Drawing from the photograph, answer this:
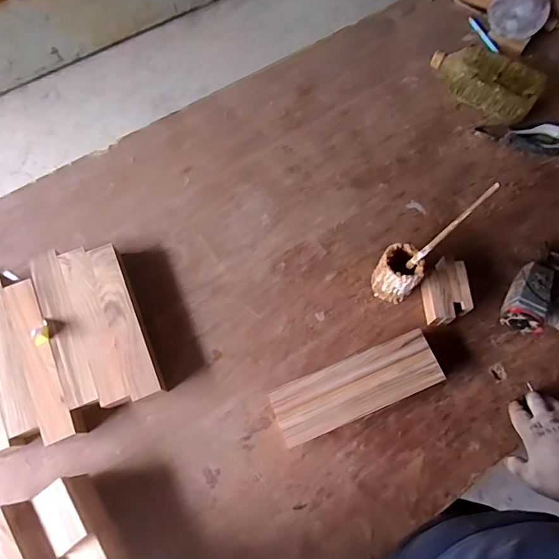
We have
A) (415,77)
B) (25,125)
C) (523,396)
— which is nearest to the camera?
(523,396)

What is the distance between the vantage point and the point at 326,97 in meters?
0.82

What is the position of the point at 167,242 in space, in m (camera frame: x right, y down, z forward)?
(-0.190, -0.062, 0.730)

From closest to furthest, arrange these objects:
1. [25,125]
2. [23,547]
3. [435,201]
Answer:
[23,547], [435,201], [25,125]

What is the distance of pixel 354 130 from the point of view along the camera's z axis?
80.0cm

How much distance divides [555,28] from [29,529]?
126.8 cm

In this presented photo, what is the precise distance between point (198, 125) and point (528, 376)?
715 millimetres

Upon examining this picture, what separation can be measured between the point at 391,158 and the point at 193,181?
1.211ft

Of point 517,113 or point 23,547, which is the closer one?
point 23,547

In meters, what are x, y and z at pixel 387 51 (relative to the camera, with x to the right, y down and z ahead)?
(0.222, -0.466, 0.867)

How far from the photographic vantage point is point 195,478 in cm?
60.1

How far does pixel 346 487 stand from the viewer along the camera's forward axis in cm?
59.6

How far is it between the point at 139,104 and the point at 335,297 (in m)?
1.40

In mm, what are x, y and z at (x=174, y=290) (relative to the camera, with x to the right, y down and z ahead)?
(-172, 18, 704)

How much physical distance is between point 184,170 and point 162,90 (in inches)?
45.99

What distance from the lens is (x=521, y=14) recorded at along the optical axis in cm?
84.3

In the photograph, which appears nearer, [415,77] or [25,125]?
[415,77]

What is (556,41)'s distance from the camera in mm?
849

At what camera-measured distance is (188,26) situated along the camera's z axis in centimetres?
186.2

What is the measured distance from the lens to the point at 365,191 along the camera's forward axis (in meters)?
0.77

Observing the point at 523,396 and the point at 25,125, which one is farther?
the point at 25,125

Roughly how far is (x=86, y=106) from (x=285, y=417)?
157.8 centimetres

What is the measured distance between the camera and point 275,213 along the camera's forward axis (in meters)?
0.75
